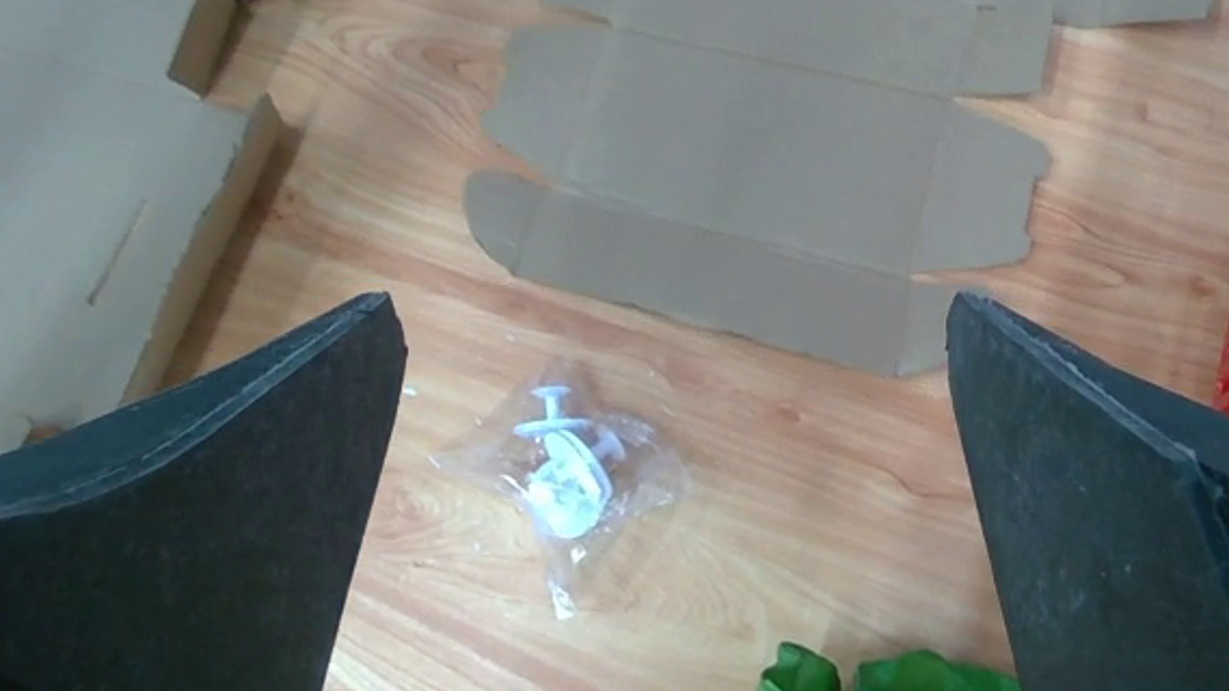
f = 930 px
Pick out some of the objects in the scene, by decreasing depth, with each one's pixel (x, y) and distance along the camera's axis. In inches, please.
- white plastic part: [573, 491]; 15.8 in
- clear plastic bag: [582, 471]; 15.7 in

